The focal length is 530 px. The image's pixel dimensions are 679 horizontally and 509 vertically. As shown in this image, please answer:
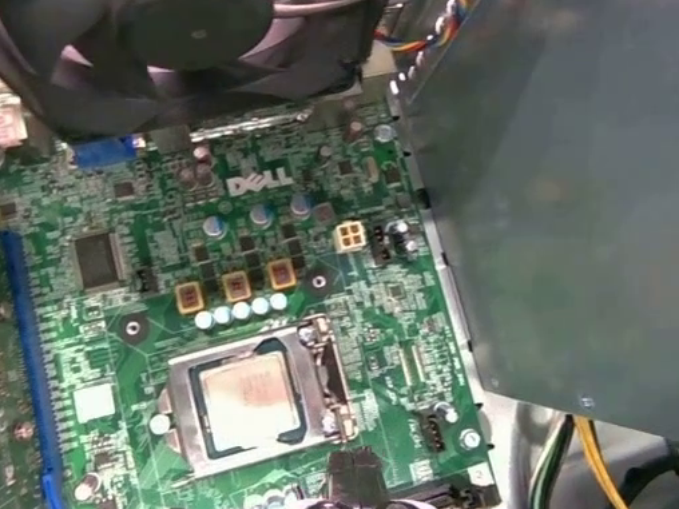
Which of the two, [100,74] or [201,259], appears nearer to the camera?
[100,74]

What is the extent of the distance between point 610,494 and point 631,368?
0.080 metres

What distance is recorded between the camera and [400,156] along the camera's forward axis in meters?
0.231

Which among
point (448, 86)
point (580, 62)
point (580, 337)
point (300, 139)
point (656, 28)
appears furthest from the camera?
point (300, 139)

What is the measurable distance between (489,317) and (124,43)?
16.0 centimetres

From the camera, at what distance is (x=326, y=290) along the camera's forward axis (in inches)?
8.55

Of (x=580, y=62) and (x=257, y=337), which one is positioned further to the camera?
(x=257, y=337)

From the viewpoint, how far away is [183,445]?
0.650 feet

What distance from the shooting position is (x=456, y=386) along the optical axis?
0.220 metres

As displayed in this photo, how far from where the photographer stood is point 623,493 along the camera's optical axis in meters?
0.233

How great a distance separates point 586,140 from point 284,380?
0.438 feet

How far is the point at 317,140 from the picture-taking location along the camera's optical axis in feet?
0.743

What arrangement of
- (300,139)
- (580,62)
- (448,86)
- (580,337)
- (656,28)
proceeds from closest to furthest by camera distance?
(656,28) < (580,62) < (580,337) < (448,86) < (300,139)

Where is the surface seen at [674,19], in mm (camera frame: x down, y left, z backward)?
(-44, -63, -100)

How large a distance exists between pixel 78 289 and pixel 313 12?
0.137 meters

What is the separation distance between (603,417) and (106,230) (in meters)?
0.185

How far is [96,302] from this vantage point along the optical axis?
0.664 feet

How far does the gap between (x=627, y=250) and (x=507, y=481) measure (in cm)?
13.9

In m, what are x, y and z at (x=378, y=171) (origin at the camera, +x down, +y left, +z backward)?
(-0.036, -0.017, -0.229)

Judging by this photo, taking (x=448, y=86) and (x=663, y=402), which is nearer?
(x=663, y=402)

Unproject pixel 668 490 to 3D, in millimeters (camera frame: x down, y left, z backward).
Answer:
(105, -146, -239)

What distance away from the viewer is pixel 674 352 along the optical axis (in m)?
0.120

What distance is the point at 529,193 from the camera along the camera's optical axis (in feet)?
0.528
